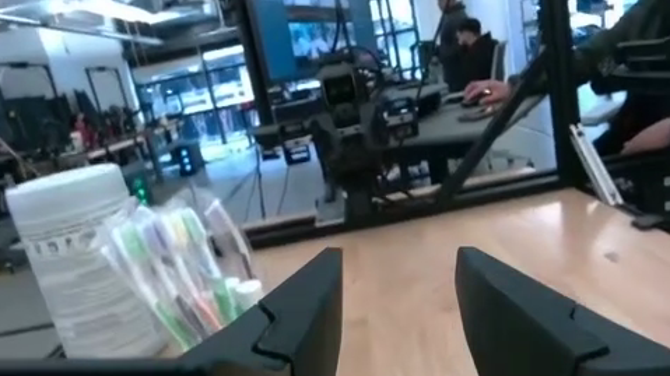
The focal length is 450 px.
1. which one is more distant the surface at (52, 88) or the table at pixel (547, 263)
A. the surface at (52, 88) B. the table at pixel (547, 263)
A
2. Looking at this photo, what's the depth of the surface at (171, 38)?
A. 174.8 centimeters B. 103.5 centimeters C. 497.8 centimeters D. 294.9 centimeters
C
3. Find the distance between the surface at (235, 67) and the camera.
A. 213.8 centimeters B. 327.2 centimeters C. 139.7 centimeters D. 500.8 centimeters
D
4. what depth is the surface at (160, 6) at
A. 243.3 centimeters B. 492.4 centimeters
B
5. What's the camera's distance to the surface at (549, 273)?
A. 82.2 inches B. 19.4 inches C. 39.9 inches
B
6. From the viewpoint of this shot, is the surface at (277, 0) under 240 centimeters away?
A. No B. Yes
B
